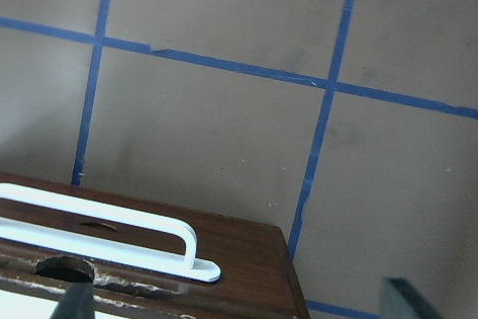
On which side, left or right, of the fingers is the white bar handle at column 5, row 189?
Left.

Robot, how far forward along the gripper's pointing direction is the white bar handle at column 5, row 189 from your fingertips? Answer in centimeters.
18.7 centimeters.

